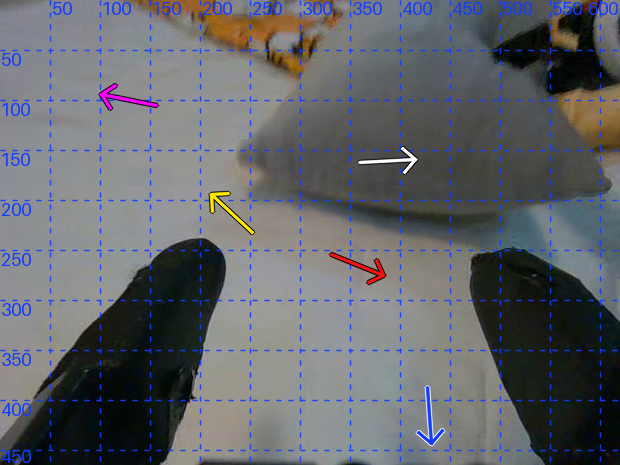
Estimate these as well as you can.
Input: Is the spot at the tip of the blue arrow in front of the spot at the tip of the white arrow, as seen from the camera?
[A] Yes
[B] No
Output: [A]
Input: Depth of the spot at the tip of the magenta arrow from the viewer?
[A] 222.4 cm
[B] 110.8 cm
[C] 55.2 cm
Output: [C]
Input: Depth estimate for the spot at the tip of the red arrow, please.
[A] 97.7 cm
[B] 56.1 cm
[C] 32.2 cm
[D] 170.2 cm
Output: [C]
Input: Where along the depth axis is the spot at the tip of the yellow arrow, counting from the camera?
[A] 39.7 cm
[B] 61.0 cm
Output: [A]
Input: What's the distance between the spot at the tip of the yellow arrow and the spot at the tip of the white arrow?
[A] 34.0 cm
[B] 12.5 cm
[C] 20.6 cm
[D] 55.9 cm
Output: [C]
